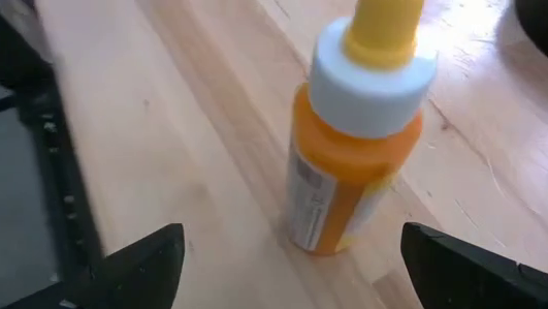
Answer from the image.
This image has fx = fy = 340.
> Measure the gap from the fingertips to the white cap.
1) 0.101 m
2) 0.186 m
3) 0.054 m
3
